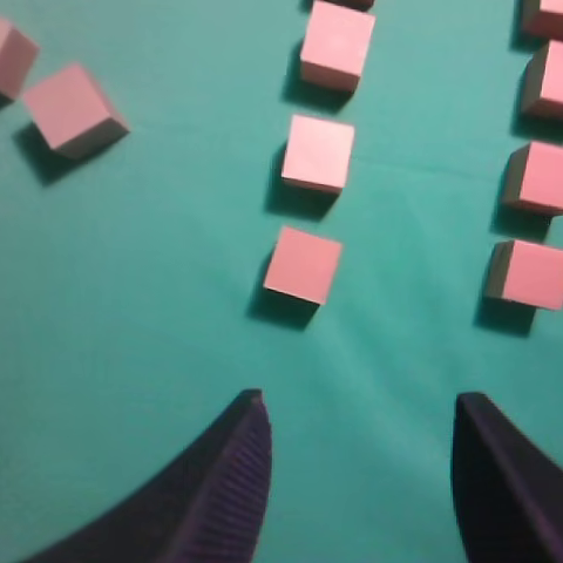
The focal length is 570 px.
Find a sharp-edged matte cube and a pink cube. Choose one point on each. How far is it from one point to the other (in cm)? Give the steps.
Sharp-edged matte cube: at (547, 175), depth: about 27.2 cm
Pink cube: at (77, 122), depth: about 25.8 cm
Difference in the image plane: about 21.4 cm
Depth difference = 27.2 - 25.8 = 1.4 cm
Total distance = sqrt(difference in the image plane^2 + depth difference^2) = sqrt(21.4^2 + 1.4^2) = 21.4 cm
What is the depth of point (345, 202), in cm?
29.2
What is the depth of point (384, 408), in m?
0.29
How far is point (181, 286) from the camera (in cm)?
28.5
